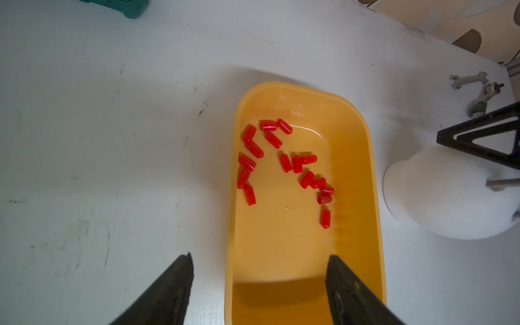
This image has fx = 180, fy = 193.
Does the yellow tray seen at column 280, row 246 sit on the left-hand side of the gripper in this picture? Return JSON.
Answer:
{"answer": false}
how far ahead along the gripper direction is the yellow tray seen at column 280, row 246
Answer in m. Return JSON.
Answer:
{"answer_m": 0.094}
